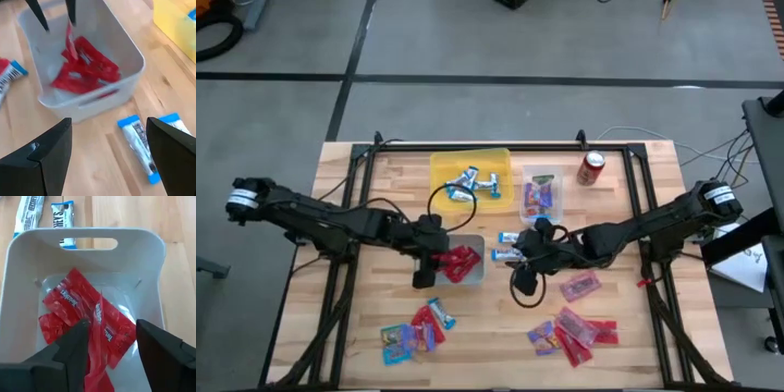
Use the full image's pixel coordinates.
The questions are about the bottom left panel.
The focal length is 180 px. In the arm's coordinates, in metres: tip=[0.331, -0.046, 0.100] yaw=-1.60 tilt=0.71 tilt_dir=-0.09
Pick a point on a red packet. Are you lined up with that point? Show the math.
Red packet: pixel (96, 354)
Going straight down, the gripper lands at: (102, 341)
Error right in the picture ≈ -0.007 m
Error up in the picture ≈ -0.013 m
Picture right, in the arm's axes = (cos(yaw), sin(yaw)) = (cos(-1.60), sin(-1.60)) = (-0.029, -1.000)
Picture up, in the arm's axes = (-sin(yaw), cos(yaw)) = (1.000, -0.029)
Move = error right × picture right + error up × picture up = -0.007 × (-0.029, -1.000) + (-0.013) × (1.000, -0.029) = (-0.013, 0.007) m
New position = tip + move = (0.331, -0.046) + (-0.013, 0.007) = (0.318, -0.039) m
Length of the move = √((-0.013)² + 0.007²) = 0.015 m
Lined up (within 0.02 m)? 0.015 < 0.02, so yes
